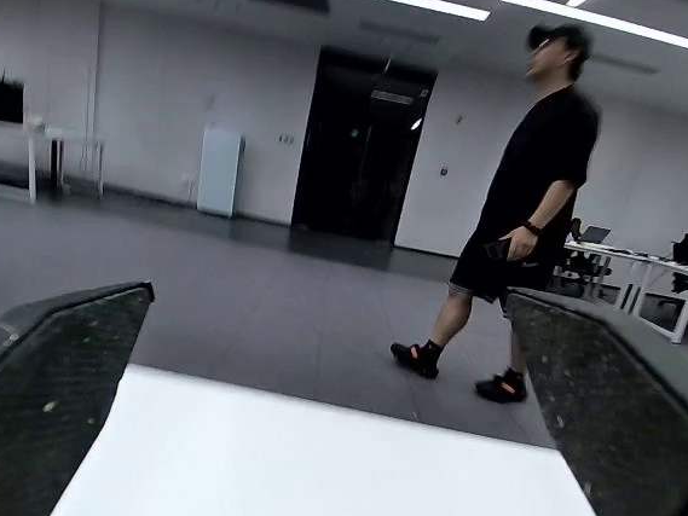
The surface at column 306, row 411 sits 0.372 m from the camera.
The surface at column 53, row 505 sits 0.062 m from the camera.
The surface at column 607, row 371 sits 0.064 m from the camera.
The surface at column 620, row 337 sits 0.063 m from the camera.
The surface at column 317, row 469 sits 0.306 m from the camera.
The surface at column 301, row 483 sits 0.290 m from the camera.
